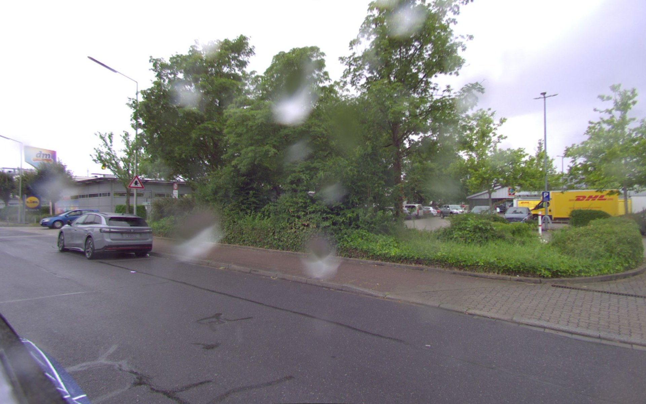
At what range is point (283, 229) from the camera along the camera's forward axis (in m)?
11.4

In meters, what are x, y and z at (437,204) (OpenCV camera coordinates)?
(21.41, 0.55, 60.13)

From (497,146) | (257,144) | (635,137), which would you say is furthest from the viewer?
(497,146)

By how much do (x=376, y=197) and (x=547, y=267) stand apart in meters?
5.21

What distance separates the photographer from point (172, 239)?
16.1 metres

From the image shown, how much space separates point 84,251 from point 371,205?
31.7 ft

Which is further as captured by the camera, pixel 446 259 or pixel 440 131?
pixel 440 131

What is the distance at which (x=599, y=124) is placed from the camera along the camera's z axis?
2167cm

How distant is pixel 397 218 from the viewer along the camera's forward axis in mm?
10739

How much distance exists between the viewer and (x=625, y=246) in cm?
709

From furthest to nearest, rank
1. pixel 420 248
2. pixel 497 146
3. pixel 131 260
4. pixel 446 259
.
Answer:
pixel 497 146 > pixel 131 260 > pixel 420 248 > pixel 446 259

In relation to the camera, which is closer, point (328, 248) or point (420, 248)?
point (420, 248)

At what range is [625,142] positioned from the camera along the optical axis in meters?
20.9

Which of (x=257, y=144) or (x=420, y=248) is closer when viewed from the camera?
(x=420, y=248)

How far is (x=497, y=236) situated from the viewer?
8.90 meters

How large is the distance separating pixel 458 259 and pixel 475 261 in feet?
1.19

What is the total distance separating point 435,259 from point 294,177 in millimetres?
5832

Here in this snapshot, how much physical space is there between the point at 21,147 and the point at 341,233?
135ft

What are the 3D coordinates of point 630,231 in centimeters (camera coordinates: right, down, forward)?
(700, 67, 754)

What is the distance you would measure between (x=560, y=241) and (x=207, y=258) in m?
9.87

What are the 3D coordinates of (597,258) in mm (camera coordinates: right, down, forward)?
(5847, 1162, 7024)

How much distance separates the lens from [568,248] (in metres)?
7.61

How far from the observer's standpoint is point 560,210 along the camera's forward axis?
29912mm
